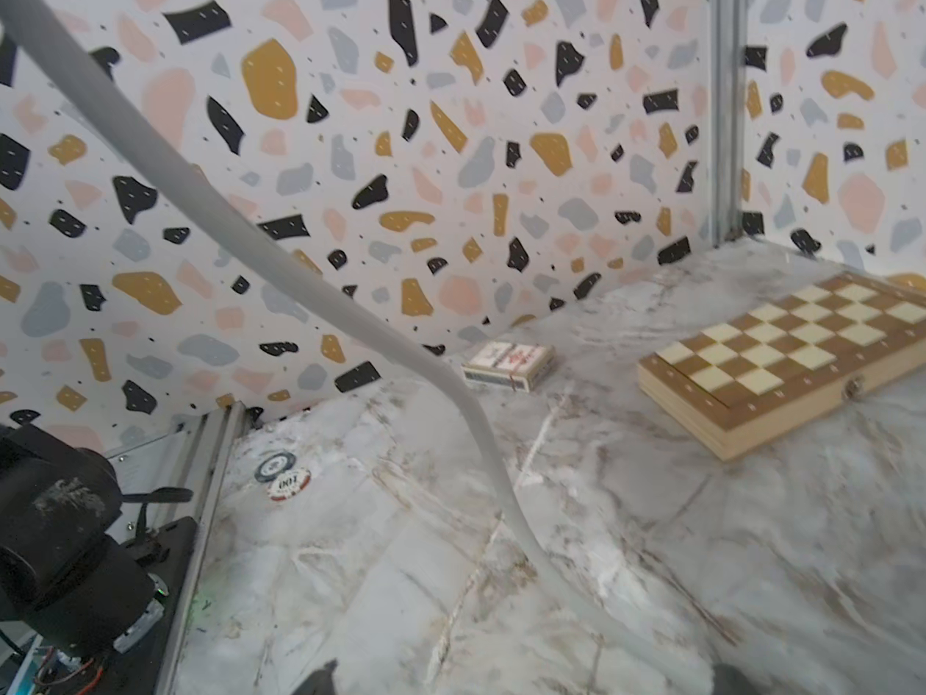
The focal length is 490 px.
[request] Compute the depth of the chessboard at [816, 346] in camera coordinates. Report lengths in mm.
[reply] About 405 millimetres
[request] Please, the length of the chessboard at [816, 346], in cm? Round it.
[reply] About 25 centimetres
